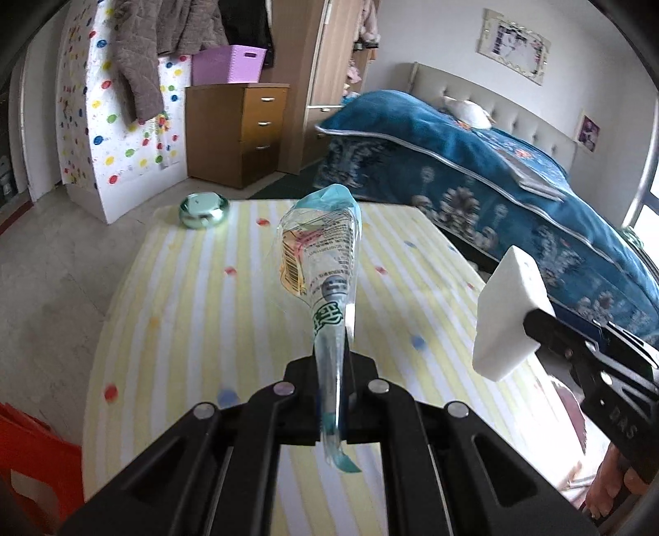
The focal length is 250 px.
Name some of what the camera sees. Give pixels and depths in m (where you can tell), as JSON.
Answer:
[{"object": "clear plastic wrapper", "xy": [319, 264]}, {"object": "block", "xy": [509, 316], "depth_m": 0.126}, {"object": "striped table", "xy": [198, 297], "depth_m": 0.204}, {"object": "round green metal tin", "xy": [204, 210], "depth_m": 0.271}]

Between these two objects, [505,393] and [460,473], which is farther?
[505,393]

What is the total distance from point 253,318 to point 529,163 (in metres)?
2.089

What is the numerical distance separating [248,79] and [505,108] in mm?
2117

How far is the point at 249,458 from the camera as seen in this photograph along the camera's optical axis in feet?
0.154

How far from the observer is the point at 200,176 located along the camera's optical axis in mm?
1270

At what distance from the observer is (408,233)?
0.347 m

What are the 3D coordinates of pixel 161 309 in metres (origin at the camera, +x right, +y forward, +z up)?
(-0.145, 0.185, -0.027)

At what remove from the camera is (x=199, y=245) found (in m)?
0.254

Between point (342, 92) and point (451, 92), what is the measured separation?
98.2 cm

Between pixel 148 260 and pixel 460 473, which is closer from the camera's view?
pixel 460 473

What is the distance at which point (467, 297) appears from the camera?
265 millimetres

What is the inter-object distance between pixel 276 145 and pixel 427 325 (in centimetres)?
144.1

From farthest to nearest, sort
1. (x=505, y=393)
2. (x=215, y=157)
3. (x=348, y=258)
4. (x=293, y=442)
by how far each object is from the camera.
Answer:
1. (x=215, y=157)
2. (x=505, y=393)
3. (x=348, y=258)
4. (x=293, y=442)

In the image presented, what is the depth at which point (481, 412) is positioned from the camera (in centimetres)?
16.0

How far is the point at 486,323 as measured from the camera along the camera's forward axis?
6.04 inches

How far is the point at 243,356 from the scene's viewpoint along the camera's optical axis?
0.566 feet

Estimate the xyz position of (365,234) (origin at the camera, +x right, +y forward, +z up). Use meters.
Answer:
(0.047, 0.323, 0.057)
